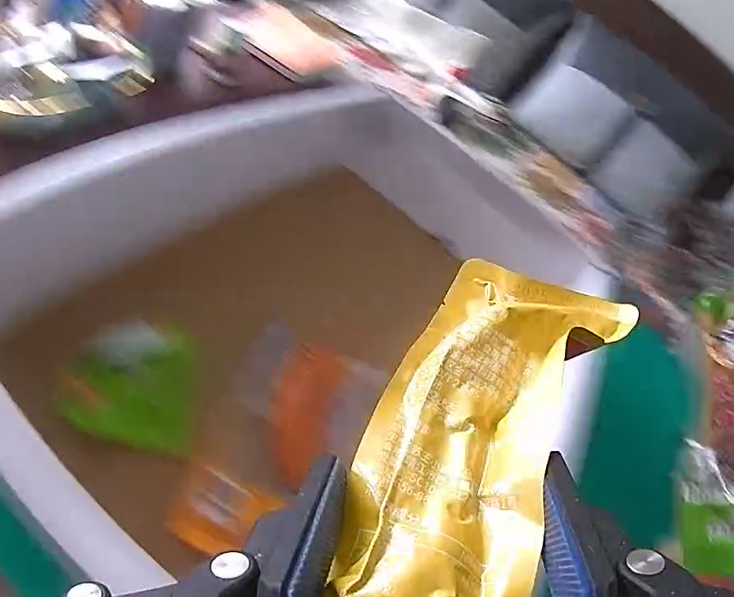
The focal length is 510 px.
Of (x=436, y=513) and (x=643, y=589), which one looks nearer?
(x=643, y=589)

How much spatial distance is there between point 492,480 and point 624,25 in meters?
1.566

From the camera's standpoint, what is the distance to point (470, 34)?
1.244 metres

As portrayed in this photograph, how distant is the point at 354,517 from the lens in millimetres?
107

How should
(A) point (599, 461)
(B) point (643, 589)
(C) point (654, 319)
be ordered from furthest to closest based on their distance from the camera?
(C) point (654, 319) → (A) point (599, 461) → (B) point (643, 589)

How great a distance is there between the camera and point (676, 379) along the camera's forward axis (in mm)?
628

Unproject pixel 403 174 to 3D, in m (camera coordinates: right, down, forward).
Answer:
(0.037, -0.132, 0.532)

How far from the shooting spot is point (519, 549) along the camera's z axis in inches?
3.90

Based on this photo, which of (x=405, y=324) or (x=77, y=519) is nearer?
(x=77, y=519)

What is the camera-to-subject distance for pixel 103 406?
264 millimetres

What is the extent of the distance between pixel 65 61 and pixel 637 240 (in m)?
1.274

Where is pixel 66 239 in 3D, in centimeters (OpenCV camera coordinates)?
(-18.7, -3.9, 27.5)

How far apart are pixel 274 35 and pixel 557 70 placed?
0.818 metres

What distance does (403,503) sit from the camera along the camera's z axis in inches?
4.23

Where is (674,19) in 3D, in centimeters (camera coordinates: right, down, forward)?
(87.8, -86.3, 115.4)

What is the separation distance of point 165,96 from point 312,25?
68.9cm

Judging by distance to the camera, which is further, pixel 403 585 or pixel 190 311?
pixel 190 311

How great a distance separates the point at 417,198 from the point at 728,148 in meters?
1.197

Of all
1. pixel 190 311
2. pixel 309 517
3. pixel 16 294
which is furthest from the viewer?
pixel 190 311

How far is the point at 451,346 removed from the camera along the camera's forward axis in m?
0.130

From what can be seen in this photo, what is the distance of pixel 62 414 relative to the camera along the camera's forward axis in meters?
0.249

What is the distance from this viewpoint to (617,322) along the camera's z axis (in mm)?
134

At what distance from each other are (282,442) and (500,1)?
1.388 meters
